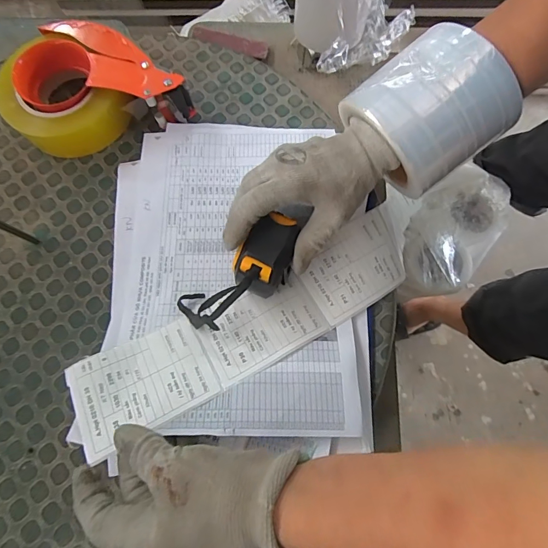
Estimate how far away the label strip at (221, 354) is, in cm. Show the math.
Opposite edges: (76, 419), (399, 251)
True size ~ 32.5 cm
Size in the image = sqrt((399 - 76)**2 + (419 - 251)**2) = 364 px
Focal length ~ 380 px
Distance from the camera = focal length * true size / size in the image = 380 * 32.5 / 364 = 33.9 cm
